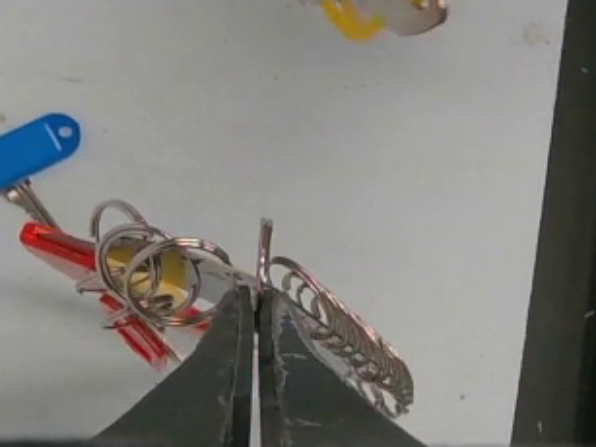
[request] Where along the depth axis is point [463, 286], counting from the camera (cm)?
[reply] 33.8 cm
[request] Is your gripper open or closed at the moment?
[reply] Closed, or very nearly closed.
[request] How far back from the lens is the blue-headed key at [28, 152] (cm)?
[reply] 32.3 cm
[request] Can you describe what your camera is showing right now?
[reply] My dark gripper fingers are over a pale surface, at a cluster of shiny metal rings with red and yellow pieces among them, with a blue tag at the left and a dark strip along the right side.
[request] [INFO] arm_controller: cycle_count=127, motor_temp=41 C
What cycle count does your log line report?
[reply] The log line reports a cycle count of 127.
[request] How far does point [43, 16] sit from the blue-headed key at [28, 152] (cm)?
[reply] 7.1 cm
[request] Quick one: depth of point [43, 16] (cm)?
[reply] 34.8 cm
